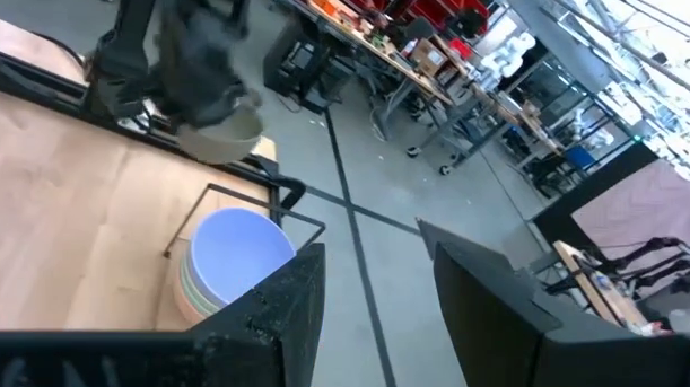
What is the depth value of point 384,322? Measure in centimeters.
Its depth is about 211.2 centimeters.
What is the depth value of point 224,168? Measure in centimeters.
Its depth is about 79.4 centimeters.
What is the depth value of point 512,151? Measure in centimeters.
Its depth is about 640.8 centimeters.
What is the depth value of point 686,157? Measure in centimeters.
Its depth is about 446.9 centimeters.
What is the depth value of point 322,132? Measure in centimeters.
Its depth is about 314.0 centimeters.
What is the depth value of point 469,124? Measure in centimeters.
Its depth is about 478.5 centimeters.
